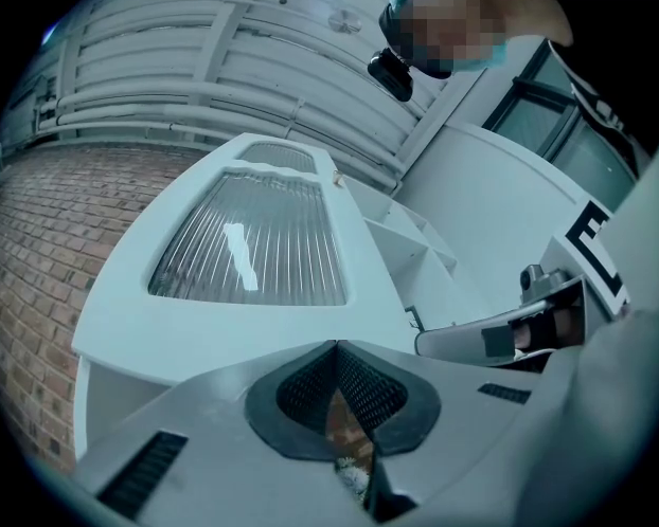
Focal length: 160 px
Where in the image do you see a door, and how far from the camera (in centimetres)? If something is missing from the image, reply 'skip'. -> [245, 253], 15.0 cm
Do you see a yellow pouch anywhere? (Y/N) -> N
